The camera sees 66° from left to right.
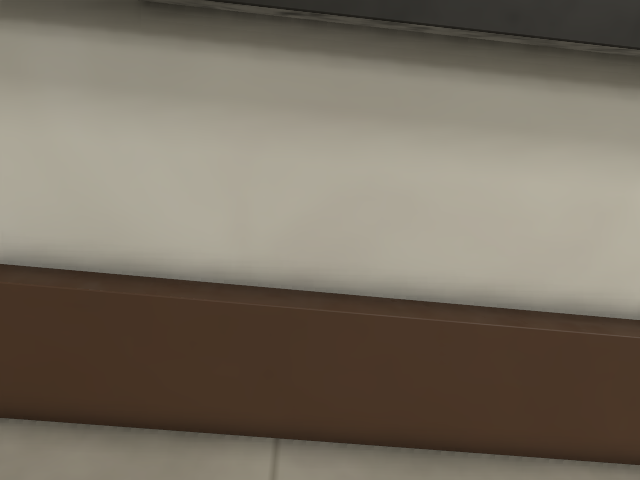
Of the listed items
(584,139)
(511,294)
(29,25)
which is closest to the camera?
(29,25)

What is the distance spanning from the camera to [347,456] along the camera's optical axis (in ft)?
1.936

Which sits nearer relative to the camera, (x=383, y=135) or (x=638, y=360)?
(x=383, y=135)

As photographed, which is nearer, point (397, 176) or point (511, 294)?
point (397, 176)

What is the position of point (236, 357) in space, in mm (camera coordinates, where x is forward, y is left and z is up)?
(570, 97, -136)

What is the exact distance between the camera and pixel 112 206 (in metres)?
0.563

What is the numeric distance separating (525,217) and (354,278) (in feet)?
0.696

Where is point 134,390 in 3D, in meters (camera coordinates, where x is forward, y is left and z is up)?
(0.581, 0.219, -0.178)

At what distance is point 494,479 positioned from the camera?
579 mm

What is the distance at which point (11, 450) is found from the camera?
0.546 meters

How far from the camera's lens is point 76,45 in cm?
50.9

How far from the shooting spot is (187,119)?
0.534 m

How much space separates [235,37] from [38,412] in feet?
1.613

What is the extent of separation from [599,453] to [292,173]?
20.44 inches

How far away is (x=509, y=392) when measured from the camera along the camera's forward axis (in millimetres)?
590

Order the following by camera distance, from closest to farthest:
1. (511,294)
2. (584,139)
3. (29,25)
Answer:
(29,25) → (584,139) → (511,294)

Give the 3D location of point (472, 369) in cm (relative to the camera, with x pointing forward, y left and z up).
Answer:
(57.9, -17.9, -15.2)

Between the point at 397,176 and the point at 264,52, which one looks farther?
the point at 397,176

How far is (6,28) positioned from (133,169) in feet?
0.602

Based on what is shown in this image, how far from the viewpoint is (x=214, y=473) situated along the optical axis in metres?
0.545

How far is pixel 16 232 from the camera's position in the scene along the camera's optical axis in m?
0.571

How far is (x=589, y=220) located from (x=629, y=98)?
13.9 cm

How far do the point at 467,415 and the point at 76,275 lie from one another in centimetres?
49.4
